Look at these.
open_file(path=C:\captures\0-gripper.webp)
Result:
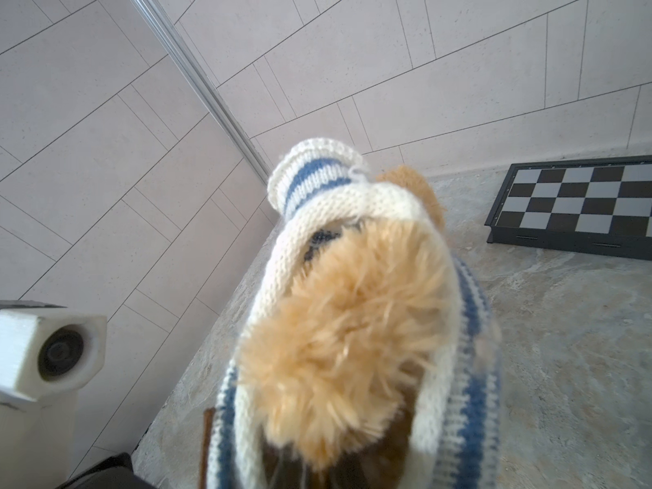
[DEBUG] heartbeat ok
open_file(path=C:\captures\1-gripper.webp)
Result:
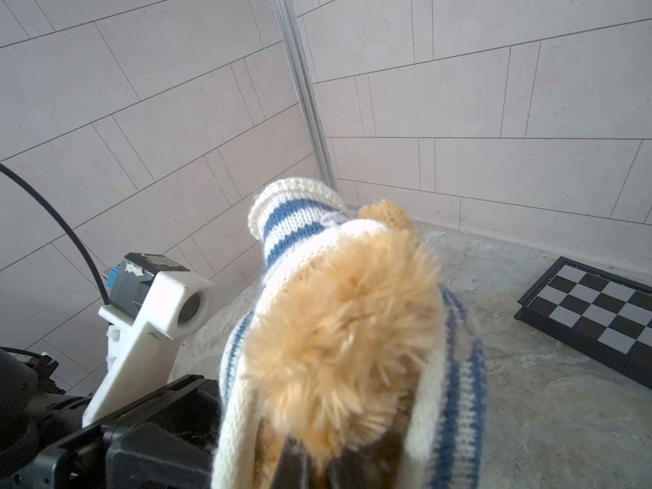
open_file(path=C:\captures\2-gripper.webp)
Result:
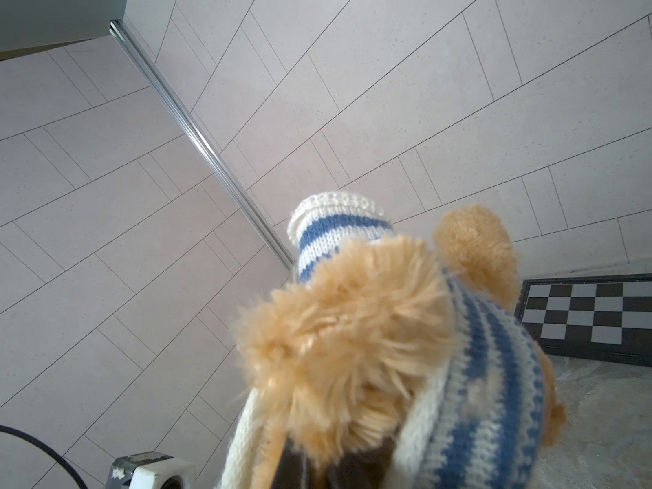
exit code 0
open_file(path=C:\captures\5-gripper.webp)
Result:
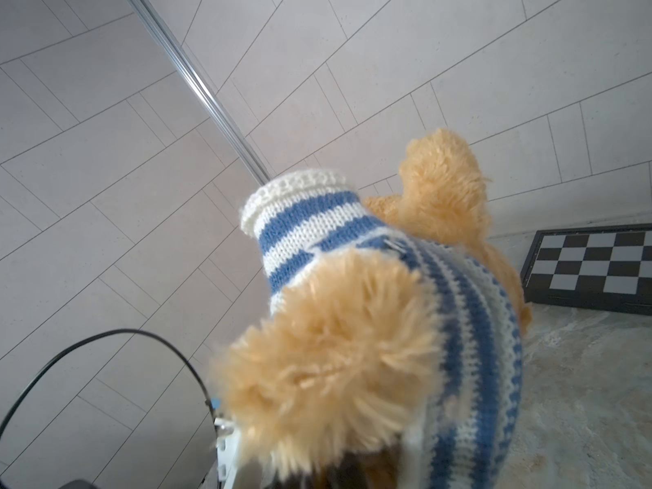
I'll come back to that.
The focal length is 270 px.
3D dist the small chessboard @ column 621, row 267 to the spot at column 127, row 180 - 89.9 cm.
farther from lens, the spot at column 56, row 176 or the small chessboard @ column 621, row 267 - The spot at column 56, row 176.
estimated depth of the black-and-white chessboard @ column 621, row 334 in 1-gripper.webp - 37.3 cm.
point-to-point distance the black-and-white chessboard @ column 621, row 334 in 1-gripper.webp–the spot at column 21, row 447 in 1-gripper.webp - 60.3 cm.
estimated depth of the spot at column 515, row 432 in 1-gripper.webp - 34.8 cm.
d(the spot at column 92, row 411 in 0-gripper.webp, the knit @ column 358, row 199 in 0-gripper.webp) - 71.4 cm.
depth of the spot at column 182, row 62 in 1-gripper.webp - 57.5 cm.
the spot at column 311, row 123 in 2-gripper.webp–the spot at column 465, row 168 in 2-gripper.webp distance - 33.2 cm.
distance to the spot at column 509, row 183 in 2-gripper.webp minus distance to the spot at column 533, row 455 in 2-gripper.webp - 45.2 cm.
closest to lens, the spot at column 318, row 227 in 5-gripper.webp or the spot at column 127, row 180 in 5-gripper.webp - The spot at column 318, row 227 in 5-gripper.webp.
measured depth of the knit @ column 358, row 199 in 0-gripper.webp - 8.5 cm.
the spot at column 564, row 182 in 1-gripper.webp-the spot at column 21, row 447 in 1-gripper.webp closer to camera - The spot at column 21, row 447 in 1-gripper.webp.
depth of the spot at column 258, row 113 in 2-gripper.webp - 68.0 cm.
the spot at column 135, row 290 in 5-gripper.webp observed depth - 59.4 cm.
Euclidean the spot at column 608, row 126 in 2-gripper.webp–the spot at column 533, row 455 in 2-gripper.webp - 54.3 cm.
